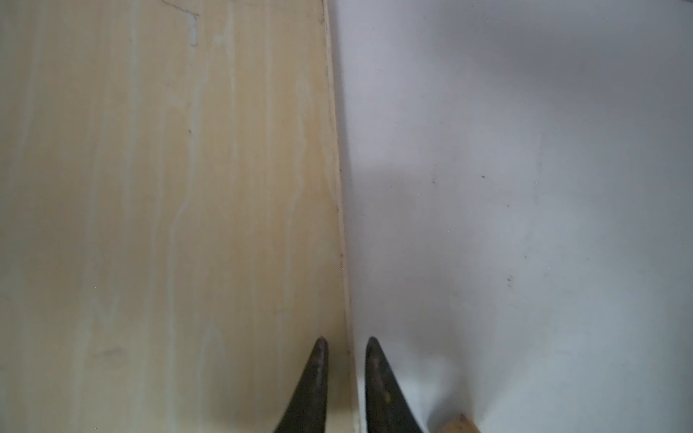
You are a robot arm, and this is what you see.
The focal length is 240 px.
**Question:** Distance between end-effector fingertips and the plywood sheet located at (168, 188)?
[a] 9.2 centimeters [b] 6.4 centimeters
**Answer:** [a] 9.2 centimeters

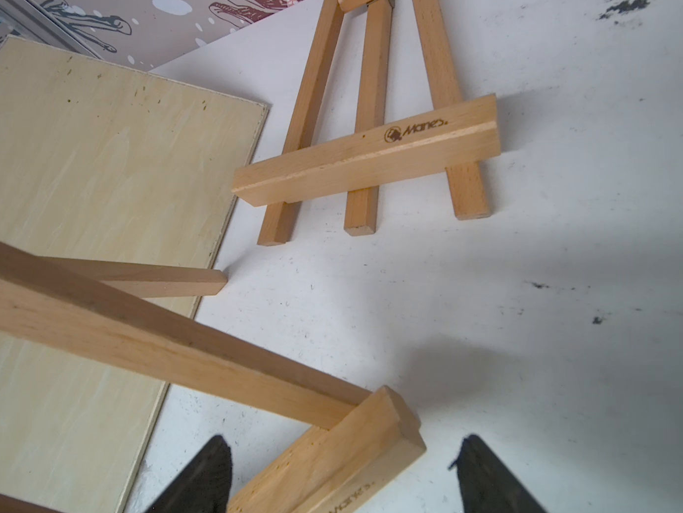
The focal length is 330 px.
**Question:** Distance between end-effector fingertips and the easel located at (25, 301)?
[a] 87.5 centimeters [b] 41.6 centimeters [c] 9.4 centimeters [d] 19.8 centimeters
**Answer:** [c] 9.4 centimeters

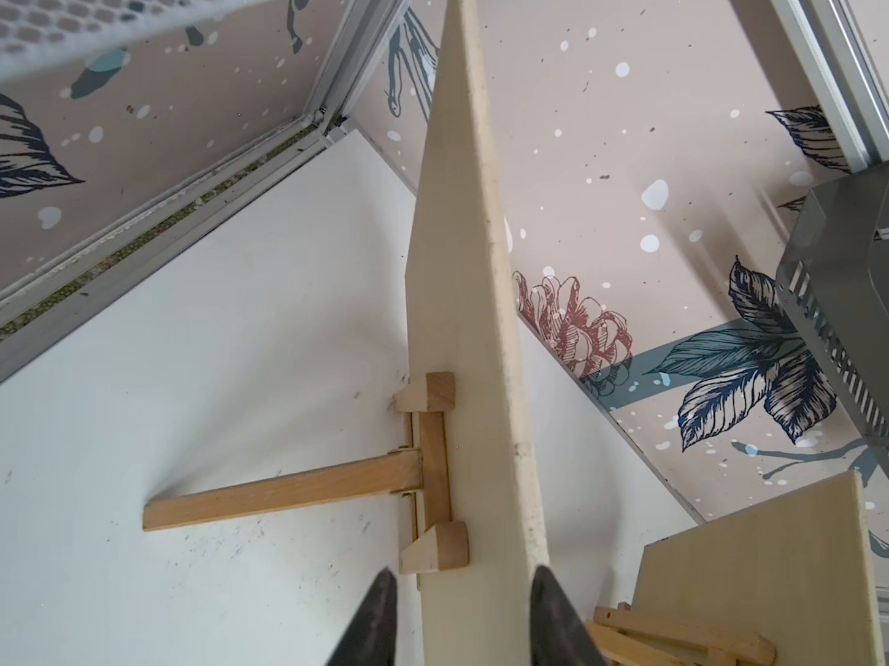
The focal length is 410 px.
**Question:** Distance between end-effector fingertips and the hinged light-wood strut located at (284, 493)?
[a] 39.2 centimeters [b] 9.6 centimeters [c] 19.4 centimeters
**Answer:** [c] 19.4 centimeters

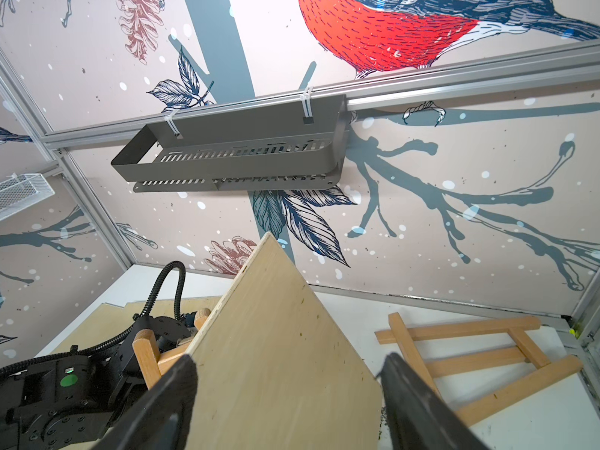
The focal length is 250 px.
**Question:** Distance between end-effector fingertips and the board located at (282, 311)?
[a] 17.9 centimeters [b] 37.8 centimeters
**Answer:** [a] 17.9 centimeters

